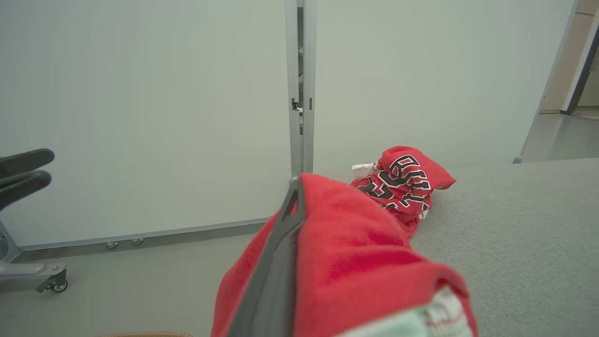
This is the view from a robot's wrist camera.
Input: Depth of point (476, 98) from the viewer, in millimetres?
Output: Approximately 813 millimetres
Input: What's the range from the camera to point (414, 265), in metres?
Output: Approximately 0.064 metres
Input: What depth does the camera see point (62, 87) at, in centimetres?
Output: Approximately 57.0 centimetres
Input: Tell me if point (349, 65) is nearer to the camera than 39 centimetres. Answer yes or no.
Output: No
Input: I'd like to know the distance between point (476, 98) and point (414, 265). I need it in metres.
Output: Approximately 1.008 metres
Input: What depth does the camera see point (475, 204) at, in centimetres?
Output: Approximately 39.7 centimetres
